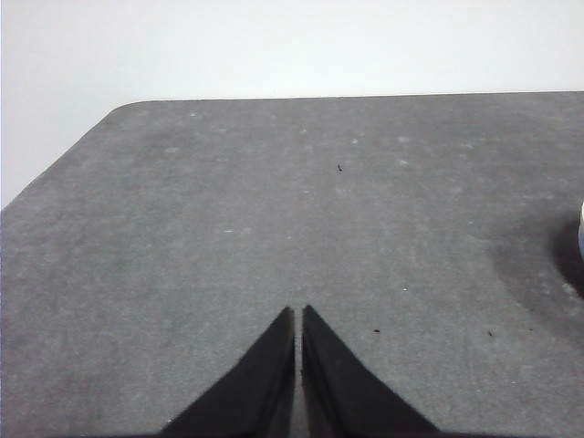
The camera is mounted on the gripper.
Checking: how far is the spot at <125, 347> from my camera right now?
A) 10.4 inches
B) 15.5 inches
A
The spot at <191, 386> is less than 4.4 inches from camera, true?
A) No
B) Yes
A
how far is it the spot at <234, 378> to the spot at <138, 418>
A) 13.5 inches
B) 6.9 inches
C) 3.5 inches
B
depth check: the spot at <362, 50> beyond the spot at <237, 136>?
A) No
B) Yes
B
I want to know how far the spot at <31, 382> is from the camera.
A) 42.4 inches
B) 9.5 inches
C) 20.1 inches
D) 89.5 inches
B
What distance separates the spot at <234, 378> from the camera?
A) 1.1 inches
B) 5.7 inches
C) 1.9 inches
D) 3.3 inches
D
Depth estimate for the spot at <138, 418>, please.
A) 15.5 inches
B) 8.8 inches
B
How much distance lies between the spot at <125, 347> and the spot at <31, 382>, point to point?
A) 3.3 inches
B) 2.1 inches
B
